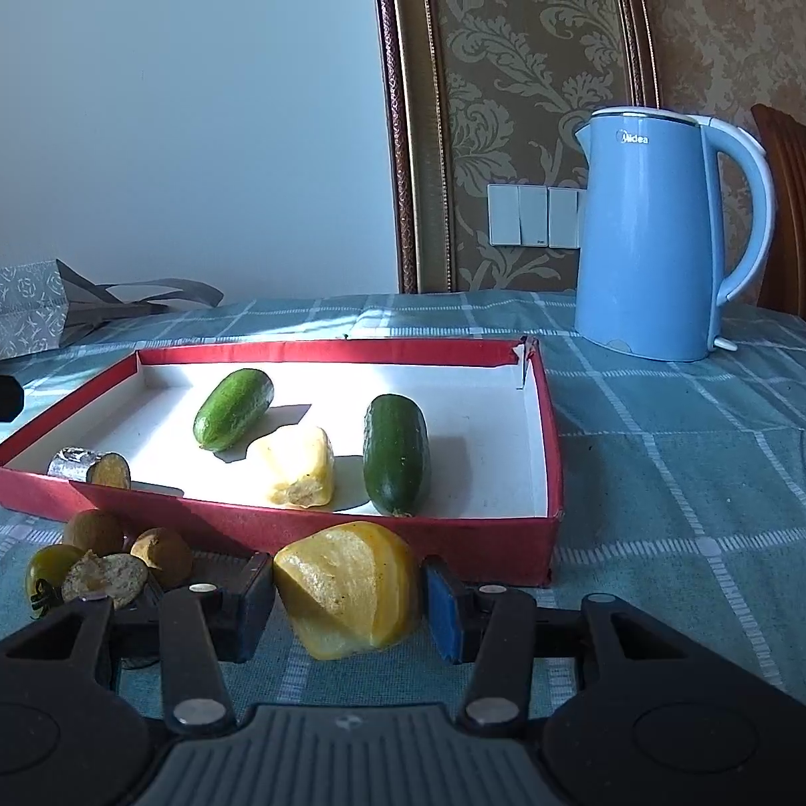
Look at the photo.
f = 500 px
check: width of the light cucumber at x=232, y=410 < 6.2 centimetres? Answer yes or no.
Yes.
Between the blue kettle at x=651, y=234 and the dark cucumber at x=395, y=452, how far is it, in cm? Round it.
Approx. 33 centimetres.
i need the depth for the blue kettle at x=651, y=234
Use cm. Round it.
Approx. 35 centimetres.
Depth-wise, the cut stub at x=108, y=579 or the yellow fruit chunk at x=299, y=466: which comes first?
The cut stub.
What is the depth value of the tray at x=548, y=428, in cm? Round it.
Approx. 22 centimetres.
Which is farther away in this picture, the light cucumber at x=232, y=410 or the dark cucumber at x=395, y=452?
The light cucumber.
